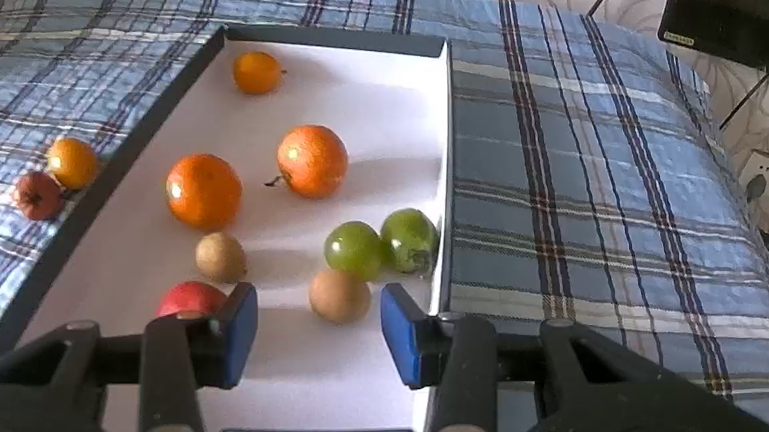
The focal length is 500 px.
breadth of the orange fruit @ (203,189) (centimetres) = 4
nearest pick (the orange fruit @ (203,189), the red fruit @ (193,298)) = red fruit
